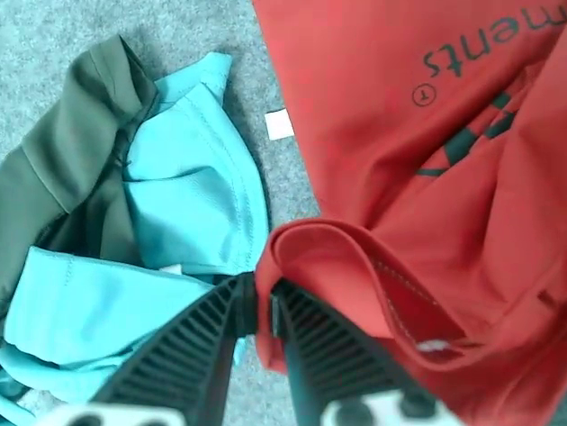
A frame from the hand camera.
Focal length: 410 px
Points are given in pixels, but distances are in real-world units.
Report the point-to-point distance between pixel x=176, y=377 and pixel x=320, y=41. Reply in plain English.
Measured in 3D, the distance from pixel x=176, y=377 to pixel x=320, y=41 is 17.5 cm.
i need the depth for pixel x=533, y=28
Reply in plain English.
Pixel x=533, y=28 is at a depth of 19.5 cm.
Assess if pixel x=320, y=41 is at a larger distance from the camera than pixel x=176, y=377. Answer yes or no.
yes
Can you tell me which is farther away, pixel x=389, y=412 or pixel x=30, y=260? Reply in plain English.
Comparing pixel x=30, y=260 and pixel x=389, y=412, the more distant object is pixel x=30, y=260.
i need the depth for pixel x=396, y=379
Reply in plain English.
The camera sees pixel x=396, y=379 at a depth of 8.4 cm.
